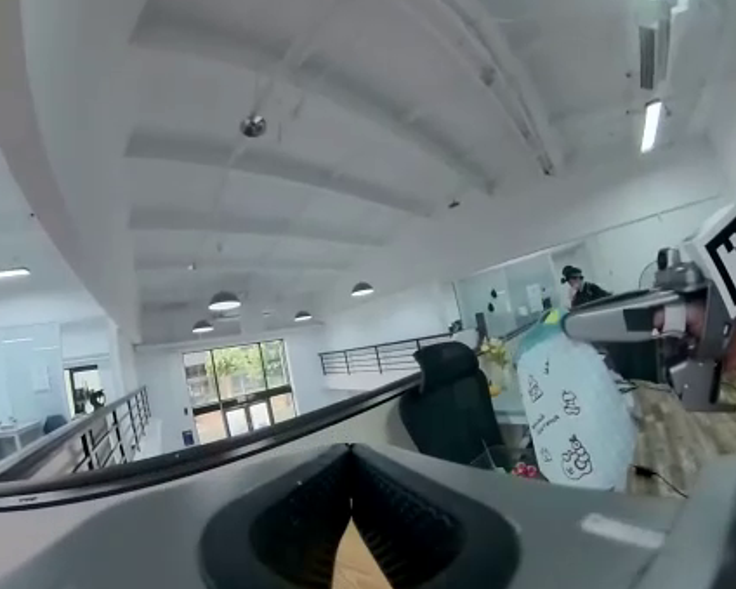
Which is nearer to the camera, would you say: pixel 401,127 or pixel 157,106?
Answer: pixel 157,106
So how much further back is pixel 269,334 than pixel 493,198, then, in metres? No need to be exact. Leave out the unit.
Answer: 1.1
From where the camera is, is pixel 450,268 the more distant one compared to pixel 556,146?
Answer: yes
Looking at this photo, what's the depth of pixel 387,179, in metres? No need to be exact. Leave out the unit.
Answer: 4.4
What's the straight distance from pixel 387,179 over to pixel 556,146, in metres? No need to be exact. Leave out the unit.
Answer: 2.8
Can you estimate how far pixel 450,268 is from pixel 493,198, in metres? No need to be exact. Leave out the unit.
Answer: 1.7
